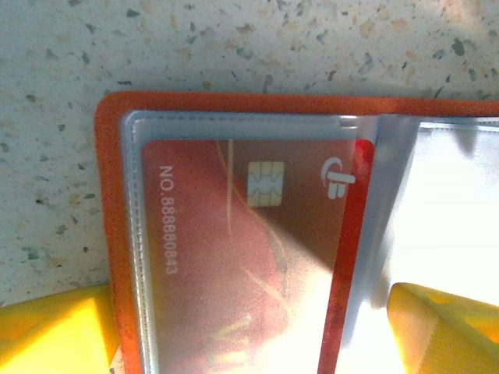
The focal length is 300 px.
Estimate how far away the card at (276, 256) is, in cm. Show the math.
Physical span ≈ 5.5 cm
Edge pixels: (149, 257), (354, 256)
Apparent span = √((354 − 149)² + (257 − 256)²) = 205 px
Depth = focal length × physical span / apparent span = 300 × 5.5 / 205 = 8.0 cm
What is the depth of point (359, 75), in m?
0.081
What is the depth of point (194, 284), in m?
0.078
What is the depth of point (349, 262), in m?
0.086
